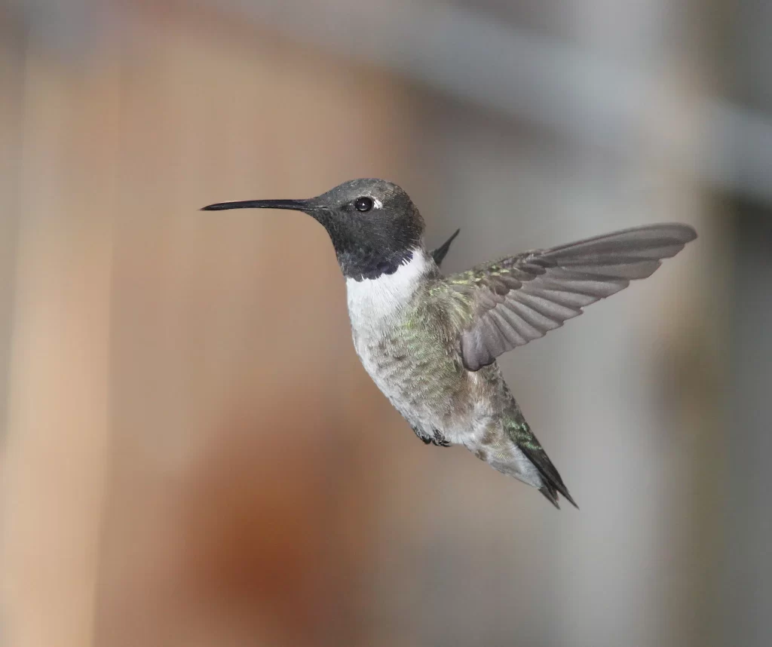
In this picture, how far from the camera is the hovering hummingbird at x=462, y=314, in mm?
205mm.

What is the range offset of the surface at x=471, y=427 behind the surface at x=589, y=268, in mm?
31mm.

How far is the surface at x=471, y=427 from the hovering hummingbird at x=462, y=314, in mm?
25mm.

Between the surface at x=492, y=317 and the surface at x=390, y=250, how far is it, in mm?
22mm.

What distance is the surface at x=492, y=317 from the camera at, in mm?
203mm.

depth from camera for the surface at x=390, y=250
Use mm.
196mm.

